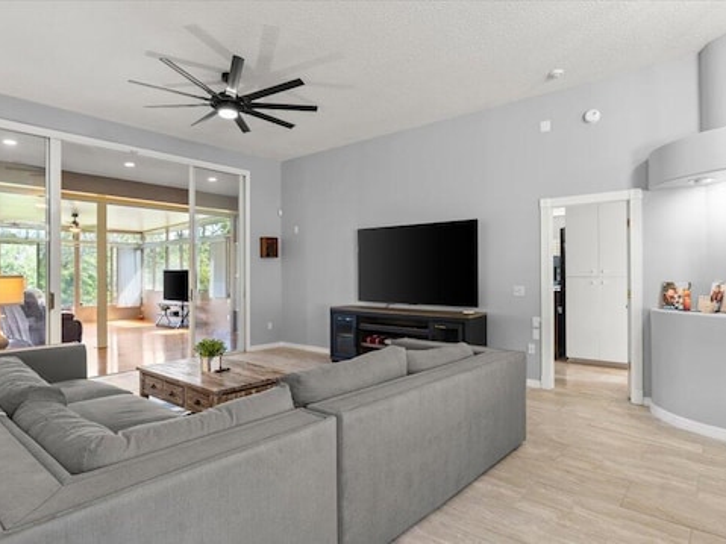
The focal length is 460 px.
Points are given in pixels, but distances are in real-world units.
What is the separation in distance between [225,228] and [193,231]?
601mm

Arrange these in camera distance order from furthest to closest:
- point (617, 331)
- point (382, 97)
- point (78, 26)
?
point (617, 331) → point (382, 97) → point (78, 26)

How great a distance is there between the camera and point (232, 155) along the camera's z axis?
684cm

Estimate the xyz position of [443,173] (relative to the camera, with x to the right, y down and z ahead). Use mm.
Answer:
(991, -1225, 5696)

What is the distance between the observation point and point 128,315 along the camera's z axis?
11.4 metres

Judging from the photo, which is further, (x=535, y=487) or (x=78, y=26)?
(x=78, y=26)

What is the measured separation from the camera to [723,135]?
3468 millimetres

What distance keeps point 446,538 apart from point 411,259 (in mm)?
3991

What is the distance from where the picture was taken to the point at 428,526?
2.20 meters

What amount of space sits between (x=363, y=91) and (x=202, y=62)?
5.26ft

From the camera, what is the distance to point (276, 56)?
3.92 meters

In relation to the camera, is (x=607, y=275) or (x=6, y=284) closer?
(x=6, y=284)

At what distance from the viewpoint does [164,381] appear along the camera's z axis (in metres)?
3.63

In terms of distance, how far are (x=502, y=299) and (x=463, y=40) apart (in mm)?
2740

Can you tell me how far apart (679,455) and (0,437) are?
12.4 ft

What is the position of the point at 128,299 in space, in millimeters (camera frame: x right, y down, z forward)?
(-6080, 703, 11573)

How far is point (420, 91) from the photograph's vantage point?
477 cm

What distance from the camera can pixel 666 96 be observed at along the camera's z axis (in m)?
4.18

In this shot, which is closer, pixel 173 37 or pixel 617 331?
pixel 173 37

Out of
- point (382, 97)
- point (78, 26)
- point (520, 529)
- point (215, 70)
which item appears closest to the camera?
point (520, 529)

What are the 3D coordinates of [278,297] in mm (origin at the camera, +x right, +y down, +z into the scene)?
(-1420, 428, 7532)

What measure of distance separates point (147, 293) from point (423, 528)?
11.0 meters

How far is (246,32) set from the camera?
11.6 feet
